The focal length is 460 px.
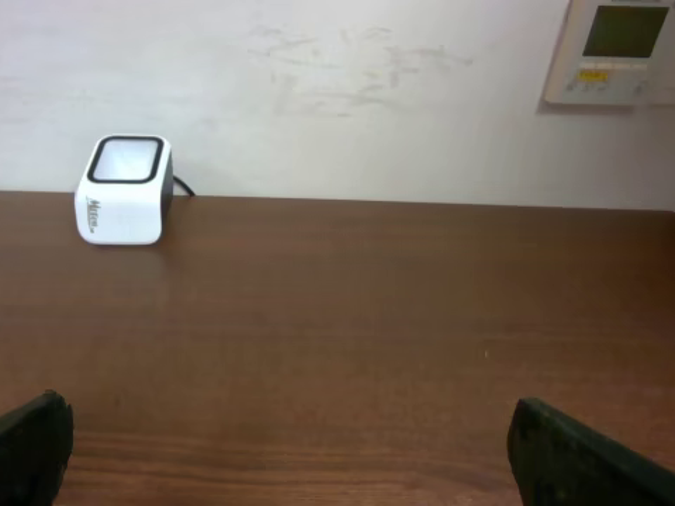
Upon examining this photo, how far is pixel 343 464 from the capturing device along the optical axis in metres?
0.28

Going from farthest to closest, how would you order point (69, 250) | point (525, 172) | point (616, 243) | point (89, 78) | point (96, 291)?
point (525, 172) > point (616, 243) > point (89, 78) > point (69, 250) > point (96, 291)

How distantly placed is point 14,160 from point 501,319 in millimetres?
617

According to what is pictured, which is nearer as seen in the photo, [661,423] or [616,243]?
[661,423]

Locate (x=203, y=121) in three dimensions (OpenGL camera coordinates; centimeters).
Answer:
(-17.3, 16.9, -57.0)

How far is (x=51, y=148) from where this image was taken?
0.56 metres

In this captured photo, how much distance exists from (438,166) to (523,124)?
0.395 feet

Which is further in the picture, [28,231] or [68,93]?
[68,93]

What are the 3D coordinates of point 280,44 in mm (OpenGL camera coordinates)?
(-69, 250, -539)

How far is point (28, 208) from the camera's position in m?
0.54

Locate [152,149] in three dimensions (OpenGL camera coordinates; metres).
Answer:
(-0.215, 0.120, -0.509)

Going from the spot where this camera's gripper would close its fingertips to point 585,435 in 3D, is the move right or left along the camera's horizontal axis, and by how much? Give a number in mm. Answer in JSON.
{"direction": "right", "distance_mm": 51}

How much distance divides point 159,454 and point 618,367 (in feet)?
1.15

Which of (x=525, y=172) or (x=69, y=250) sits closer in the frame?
(x=69, y=250)

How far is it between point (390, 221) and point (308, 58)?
22.4cm

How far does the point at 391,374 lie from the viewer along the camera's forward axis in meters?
0.35

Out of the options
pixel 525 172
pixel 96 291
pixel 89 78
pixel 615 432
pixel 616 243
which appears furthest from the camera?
pixel 525 172

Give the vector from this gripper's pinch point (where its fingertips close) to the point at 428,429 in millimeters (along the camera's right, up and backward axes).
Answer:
(69, -82, -214)

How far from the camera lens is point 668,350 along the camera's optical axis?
410mm

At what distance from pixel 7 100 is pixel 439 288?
0.56 metres

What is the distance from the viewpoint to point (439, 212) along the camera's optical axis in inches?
24.58

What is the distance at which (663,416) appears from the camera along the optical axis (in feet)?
1.12

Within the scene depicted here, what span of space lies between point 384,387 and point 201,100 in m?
0.42

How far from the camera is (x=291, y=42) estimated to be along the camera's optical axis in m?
0.54

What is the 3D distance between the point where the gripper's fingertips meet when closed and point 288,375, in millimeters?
250

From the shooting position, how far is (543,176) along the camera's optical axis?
66.8 centimetres

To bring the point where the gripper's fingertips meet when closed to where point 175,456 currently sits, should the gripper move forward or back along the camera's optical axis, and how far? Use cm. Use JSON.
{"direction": "forward", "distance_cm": 17.4}
